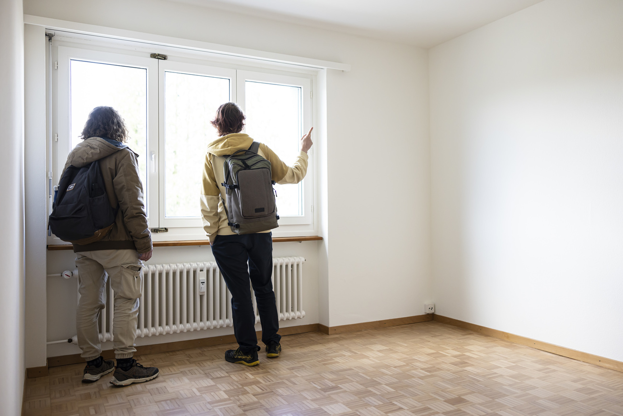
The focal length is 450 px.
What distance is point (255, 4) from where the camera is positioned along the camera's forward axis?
10.3ft

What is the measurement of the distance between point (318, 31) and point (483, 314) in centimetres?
263

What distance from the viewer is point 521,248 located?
3.29 meters

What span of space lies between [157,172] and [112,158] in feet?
2.40

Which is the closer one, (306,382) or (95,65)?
(306,382)

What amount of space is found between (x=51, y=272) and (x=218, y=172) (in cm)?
120

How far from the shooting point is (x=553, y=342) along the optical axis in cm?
305

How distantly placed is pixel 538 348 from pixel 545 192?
1086 millimetres

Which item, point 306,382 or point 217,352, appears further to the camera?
point 217,352

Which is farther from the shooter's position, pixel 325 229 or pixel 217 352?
pixel 325 229

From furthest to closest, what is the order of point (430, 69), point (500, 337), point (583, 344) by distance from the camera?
point (430, 69) > point (500, 337) > point (583, 344)

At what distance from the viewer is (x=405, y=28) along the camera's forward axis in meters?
3.66

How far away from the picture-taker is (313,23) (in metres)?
3.53

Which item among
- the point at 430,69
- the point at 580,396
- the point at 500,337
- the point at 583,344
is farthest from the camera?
the point at 430,69

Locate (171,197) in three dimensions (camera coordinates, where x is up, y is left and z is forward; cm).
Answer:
(7, 99, 318)

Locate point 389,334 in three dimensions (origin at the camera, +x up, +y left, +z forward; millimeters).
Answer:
(-1004, -622, 3557)

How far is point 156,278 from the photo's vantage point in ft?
9.76

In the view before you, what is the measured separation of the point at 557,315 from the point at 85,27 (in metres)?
3.59

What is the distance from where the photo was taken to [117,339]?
2.41 m

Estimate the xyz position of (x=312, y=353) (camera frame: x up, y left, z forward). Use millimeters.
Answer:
(-977, -8, 3016)

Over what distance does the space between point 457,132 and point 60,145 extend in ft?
9.92

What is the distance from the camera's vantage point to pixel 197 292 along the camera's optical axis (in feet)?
10.3

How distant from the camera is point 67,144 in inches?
112
